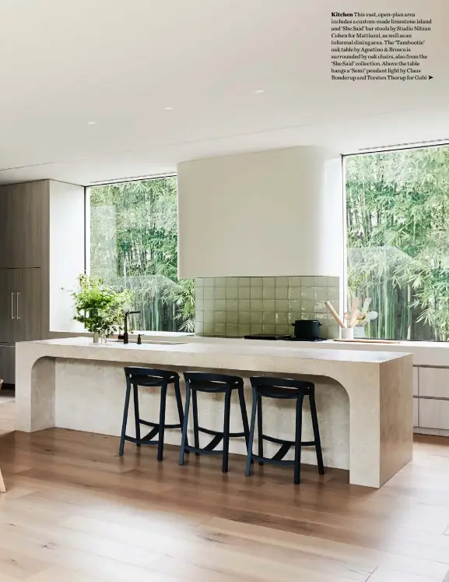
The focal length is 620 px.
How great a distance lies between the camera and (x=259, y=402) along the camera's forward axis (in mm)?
4304

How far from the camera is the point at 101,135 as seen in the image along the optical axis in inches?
226

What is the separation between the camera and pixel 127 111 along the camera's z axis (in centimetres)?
491

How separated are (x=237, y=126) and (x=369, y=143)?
1432mm

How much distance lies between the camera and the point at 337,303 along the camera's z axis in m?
6.51

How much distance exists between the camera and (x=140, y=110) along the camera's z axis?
4891 mm

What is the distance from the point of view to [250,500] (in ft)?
12.0

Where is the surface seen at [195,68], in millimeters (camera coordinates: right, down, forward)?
(-182, -1407, 3941)

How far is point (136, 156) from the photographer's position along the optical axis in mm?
6663

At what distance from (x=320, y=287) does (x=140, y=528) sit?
3900 mm

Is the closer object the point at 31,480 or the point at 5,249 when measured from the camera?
the point at 31,480

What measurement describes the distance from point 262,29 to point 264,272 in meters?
3.20

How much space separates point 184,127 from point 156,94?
3.08 feet

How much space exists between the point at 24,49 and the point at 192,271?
343 cm

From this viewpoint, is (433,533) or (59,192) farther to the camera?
(59,192)

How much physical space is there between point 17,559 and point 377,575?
1.59m

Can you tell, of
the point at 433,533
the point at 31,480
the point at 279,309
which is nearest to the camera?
the point at 433,533

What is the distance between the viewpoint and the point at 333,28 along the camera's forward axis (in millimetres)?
3360

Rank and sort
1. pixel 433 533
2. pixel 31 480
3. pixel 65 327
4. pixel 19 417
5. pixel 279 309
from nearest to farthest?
pixel 433 533 → pixel 31 480 → pixel 19 417 → pixel 279 309 → pixel 65 327

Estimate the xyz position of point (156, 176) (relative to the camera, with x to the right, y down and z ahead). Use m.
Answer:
(-0.85, -1.42, 7.77)

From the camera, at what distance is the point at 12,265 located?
8.30 meters

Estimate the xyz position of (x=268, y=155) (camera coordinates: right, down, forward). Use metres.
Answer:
(0.44, -1.38, 6.34)

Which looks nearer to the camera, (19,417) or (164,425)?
(164,425)
